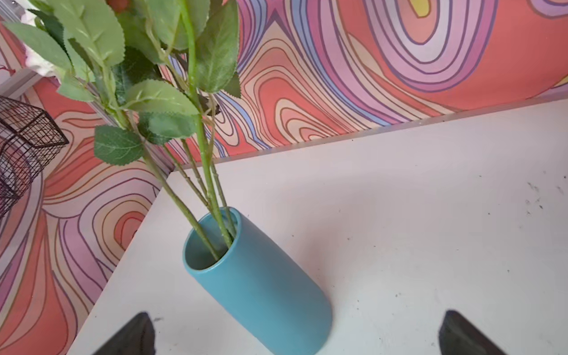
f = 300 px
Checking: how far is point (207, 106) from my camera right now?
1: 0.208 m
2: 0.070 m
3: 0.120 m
1: 0.208 m
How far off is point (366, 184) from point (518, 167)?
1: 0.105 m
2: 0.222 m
2: 0.222 m
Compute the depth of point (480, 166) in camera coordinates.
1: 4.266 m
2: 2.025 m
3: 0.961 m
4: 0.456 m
4: 0.456 m
